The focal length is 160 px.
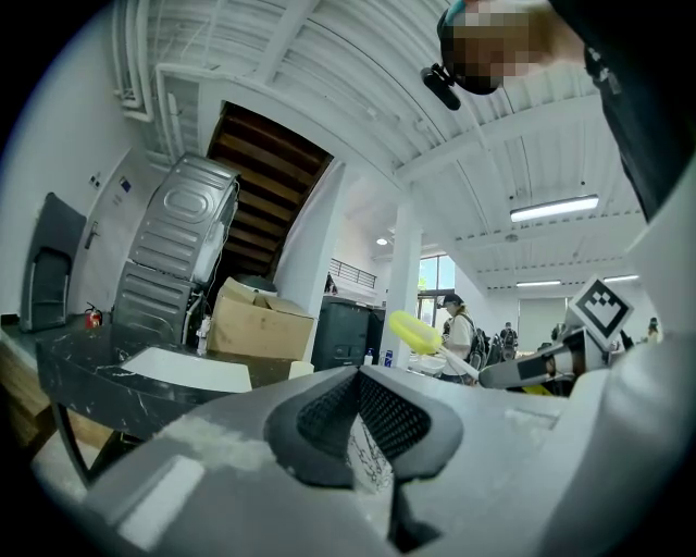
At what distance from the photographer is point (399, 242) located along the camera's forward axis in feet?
5.902

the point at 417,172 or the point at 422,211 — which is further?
the point at 422,211

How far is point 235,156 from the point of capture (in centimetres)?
129.6

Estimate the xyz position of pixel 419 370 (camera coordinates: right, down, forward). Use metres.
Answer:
(0.683, 0.890, 1.501)

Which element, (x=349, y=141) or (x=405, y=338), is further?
(x=349, y=141)

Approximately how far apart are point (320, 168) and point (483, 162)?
1801 mm

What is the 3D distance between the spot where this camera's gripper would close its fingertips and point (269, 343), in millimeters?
863

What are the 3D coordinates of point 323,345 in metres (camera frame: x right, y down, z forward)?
(-0.246, 0.532, 1.348)

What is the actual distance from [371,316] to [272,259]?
1.759 metres

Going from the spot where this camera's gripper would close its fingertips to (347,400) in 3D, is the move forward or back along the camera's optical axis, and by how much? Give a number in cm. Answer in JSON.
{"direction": "back", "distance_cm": 2.0}

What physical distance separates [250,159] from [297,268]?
1.327m

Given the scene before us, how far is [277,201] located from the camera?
73.72 inches

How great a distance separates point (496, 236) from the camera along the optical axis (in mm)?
2224

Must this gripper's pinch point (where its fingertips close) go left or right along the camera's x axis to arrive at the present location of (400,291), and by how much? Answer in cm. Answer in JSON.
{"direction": "right", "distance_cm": 47.8}

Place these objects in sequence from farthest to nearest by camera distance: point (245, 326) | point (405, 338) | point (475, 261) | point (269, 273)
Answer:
1. point (475, 261)
2. point (269, 273)
3. point (245, 326)
4. point (405, 338)

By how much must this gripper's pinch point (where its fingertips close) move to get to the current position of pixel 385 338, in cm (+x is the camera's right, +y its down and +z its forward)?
(32.3, 50.1, 146.8)

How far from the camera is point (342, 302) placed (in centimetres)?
148.1

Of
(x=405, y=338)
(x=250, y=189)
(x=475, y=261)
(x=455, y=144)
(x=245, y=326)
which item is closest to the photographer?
(x=405, y=338)

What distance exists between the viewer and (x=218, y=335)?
0.660 meters

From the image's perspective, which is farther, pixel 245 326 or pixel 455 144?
pixel 455 144

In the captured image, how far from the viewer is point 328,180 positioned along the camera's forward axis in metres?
1.814

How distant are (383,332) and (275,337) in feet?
3.670

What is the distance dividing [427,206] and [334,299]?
190.0 cm

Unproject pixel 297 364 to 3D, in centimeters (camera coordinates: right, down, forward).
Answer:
(-19.7, 29.3, 53.9)

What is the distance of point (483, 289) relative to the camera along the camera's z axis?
4522mm

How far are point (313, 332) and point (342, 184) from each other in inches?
53.51

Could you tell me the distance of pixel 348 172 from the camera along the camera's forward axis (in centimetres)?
150.3
